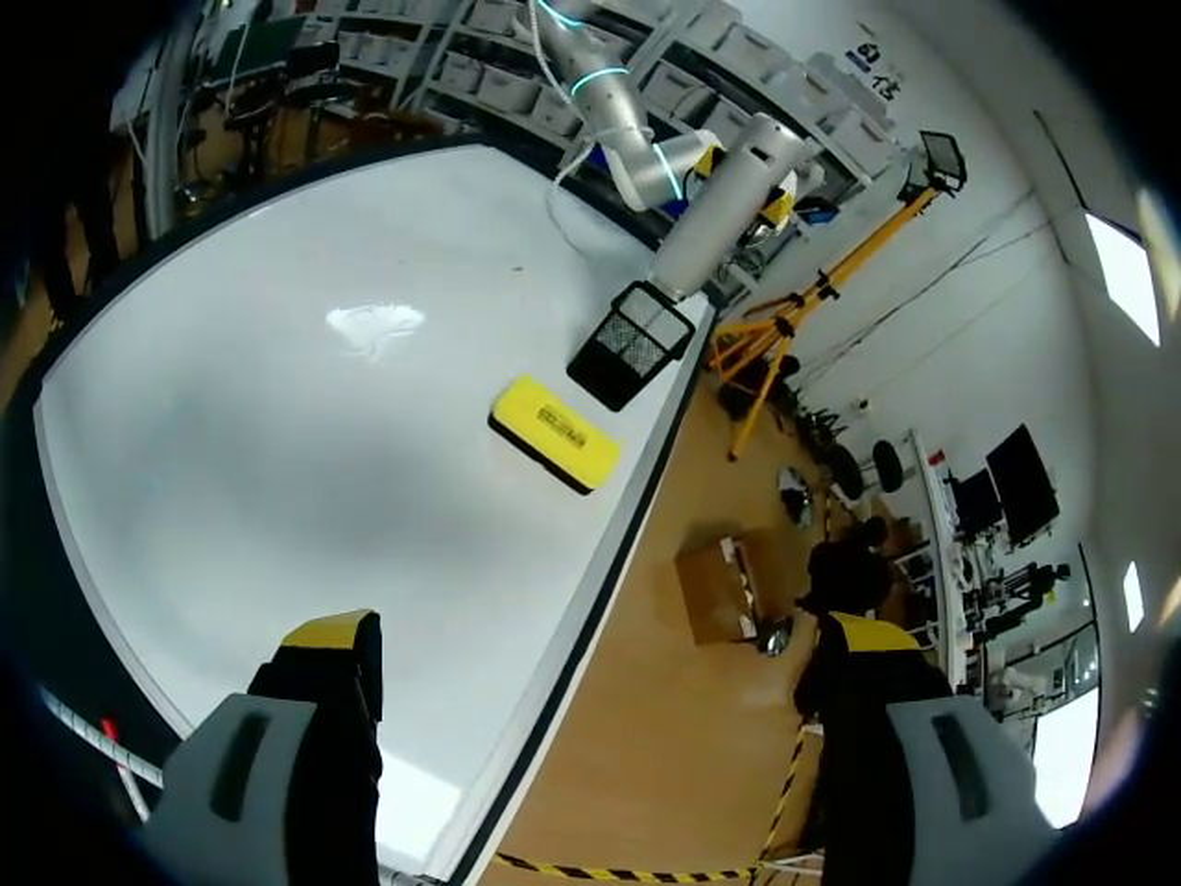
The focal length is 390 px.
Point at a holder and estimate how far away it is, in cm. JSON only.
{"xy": [632, 346], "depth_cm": 34.2}
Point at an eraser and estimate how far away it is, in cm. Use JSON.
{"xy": [556, 432], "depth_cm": 31.5}
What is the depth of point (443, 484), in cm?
27.0
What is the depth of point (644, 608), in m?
1.203
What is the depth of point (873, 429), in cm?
244.3
